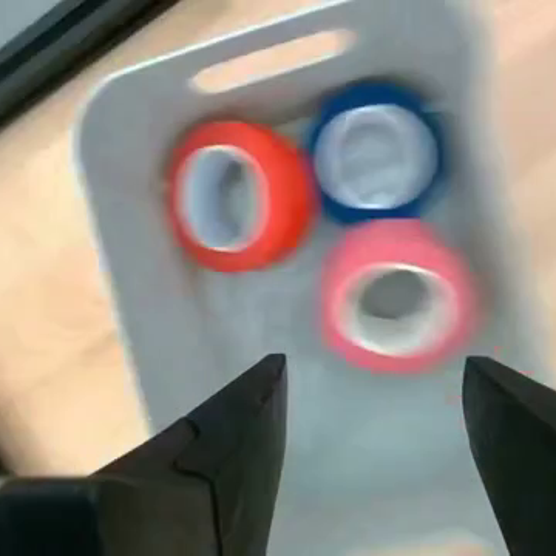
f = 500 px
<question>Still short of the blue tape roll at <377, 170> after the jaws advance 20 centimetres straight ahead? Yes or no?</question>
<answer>No</answer>
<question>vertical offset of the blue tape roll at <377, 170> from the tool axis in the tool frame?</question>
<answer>Up 2.8 centimetres</answer>
